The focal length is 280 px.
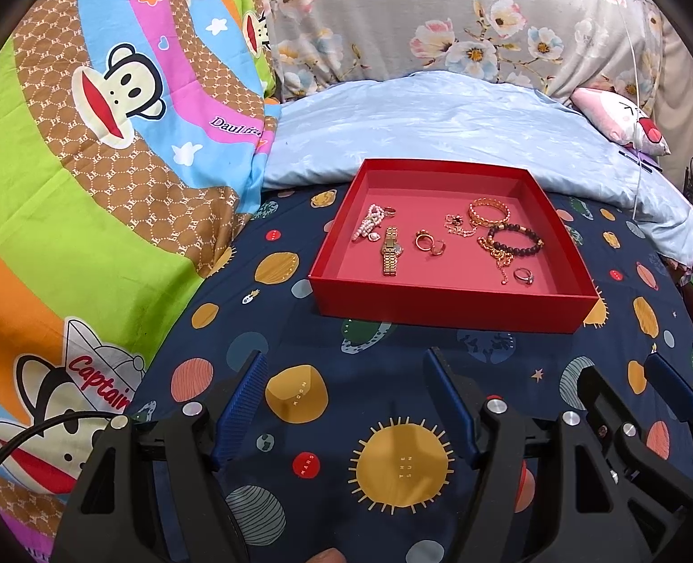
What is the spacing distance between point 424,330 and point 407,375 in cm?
4.3

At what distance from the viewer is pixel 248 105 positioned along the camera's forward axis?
51.5 centimetres

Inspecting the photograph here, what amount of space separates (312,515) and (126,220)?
1.145 ft

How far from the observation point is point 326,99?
77.2 cm

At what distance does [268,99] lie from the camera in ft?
2.37

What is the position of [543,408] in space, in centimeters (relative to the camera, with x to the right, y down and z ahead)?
(14.9, 9.6, 15.3)

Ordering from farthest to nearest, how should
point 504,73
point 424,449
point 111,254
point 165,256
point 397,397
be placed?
point 504,73 > point 165,256 > point 111,254 > point 397,397 > point 424,449

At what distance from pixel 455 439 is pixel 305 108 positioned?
881 mm

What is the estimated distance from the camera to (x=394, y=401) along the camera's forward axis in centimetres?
18.3

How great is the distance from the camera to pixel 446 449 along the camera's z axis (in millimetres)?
153

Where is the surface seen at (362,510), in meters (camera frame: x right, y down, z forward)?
(0.010, 0.146, 0.131)

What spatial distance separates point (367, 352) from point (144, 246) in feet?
0.89

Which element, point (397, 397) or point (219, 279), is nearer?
point (397, 397)

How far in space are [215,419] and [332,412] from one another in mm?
128

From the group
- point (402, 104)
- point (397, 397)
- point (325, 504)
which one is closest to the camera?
point (325, 504)

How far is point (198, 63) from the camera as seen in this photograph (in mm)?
424

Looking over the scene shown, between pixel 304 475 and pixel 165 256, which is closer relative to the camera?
pixel 304 475

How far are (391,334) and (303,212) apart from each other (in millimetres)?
229

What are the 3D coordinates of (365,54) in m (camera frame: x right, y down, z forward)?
(0.076, -0.882, 0.808)

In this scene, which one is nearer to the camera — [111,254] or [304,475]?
[304,475]

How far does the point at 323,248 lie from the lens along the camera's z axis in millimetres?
235

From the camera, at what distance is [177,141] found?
1.220ft

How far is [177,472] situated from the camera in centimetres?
4.5
